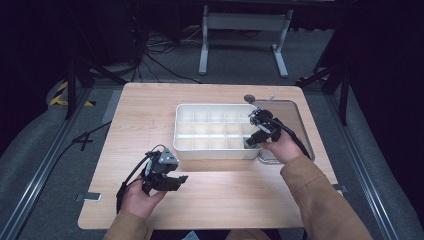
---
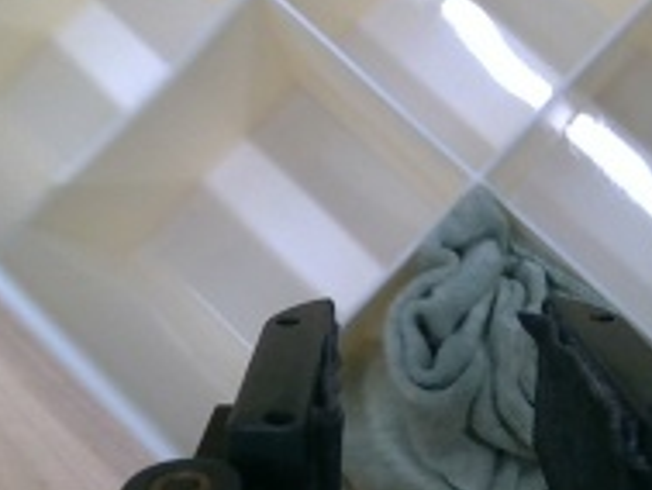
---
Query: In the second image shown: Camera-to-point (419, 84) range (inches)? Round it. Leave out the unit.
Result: 7
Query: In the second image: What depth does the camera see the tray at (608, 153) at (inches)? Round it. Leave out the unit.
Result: 7
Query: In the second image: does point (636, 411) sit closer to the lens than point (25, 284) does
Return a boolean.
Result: true
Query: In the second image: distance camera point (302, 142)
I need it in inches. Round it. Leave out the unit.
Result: 7
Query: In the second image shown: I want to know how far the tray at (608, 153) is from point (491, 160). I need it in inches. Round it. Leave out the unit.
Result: 1
